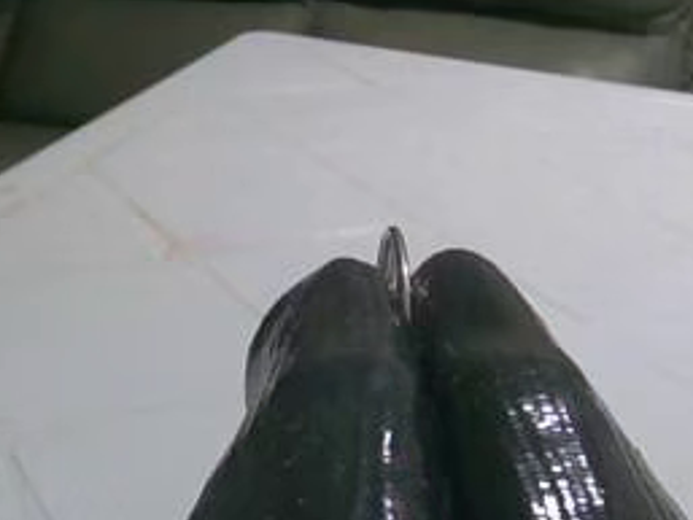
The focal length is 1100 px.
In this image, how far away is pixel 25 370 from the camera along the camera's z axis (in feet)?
1.204

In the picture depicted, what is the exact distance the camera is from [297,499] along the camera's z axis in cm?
6.3

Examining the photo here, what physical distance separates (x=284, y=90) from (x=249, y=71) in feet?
0.167

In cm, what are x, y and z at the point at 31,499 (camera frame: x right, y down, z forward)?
(-8.8, 6.7, 30.2)

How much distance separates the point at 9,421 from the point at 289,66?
0.528 metres

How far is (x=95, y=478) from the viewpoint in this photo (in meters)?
0.314

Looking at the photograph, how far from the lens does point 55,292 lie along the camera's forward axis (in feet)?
1.385

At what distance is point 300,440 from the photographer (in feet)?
0.221

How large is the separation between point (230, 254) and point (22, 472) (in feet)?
0.556

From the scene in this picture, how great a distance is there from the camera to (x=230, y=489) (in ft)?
0.220

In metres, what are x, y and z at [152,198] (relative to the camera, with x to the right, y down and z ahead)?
(-0.094, -0.030, 0.519)

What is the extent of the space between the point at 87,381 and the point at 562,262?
21.8 cm

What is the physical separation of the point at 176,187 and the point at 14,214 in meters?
0.080

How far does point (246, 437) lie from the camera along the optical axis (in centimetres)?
7.1

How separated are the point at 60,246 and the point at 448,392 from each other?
1.337ft

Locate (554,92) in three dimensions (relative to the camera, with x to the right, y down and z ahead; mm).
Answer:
(152, -125, 824)

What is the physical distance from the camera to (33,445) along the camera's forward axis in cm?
32.6

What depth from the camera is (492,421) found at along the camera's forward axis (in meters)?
0.070
